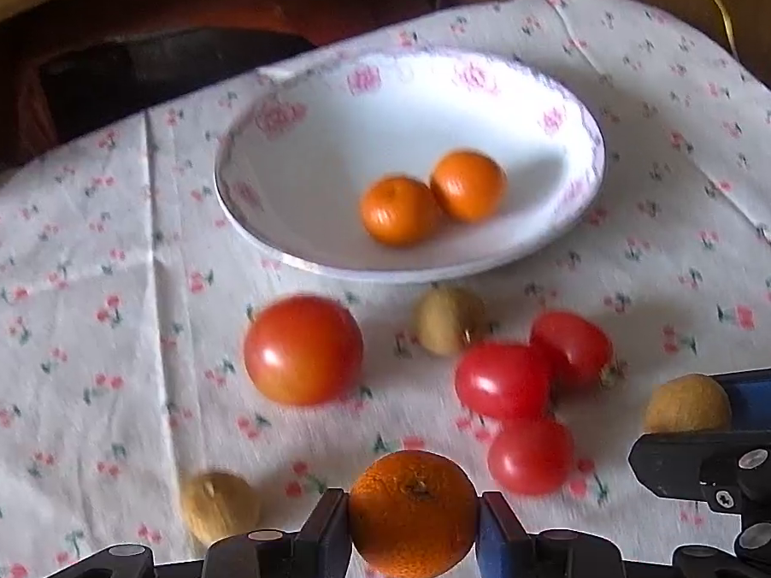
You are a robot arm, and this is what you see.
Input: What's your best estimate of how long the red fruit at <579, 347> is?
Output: 1.3 inches
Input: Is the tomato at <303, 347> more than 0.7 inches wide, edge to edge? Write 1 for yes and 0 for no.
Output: 1
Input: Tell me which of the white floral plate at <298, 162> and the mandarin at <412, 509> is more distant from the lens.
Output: The white floral plate
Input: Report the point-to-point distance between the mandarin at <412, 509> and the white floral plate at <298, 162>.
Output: 9.1 inches
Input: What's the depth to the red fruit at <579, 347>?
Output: 9.0 inches
